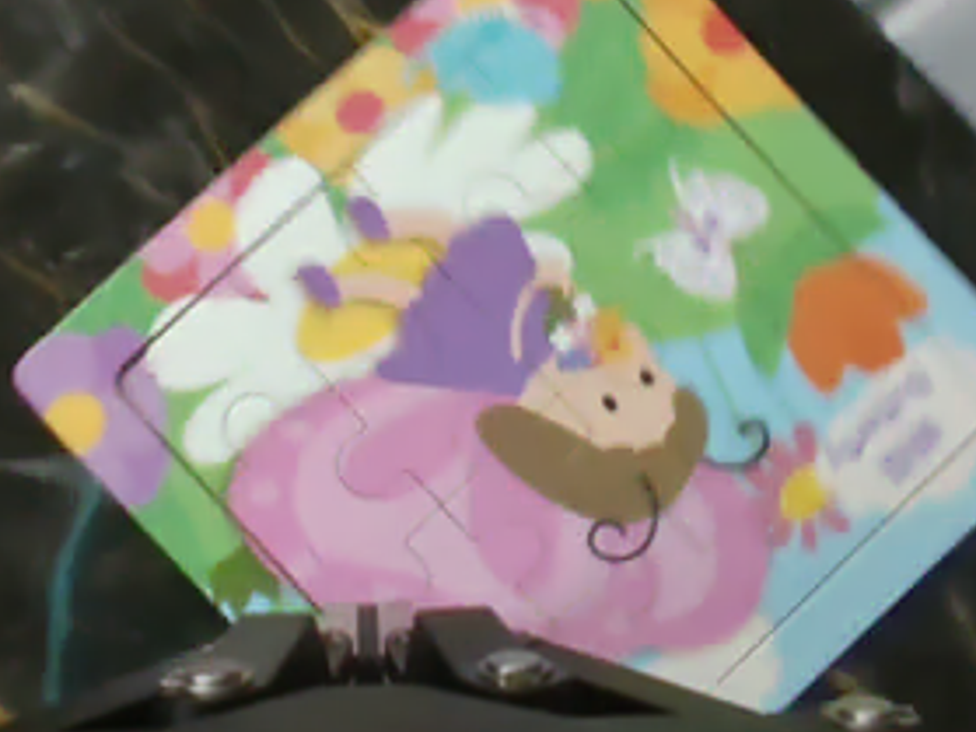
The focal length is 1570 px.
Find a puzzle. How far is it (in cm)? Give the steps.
Location: (547, 362)
Endpoints: (291, 112), (807, 684)
Size in pixels = sqrt((807 - 291)**2 + (684 - 112)**2) = 770 px
Actual size ~ 14.9 cm
Distance from the camera = focal length * actual size / size in pixels = 1570 * 14.9 / 770 = 30.4 cm
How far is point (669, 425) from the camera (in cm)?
30.5
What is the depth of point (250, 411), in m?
0.300
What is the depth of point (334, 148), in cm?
30.2
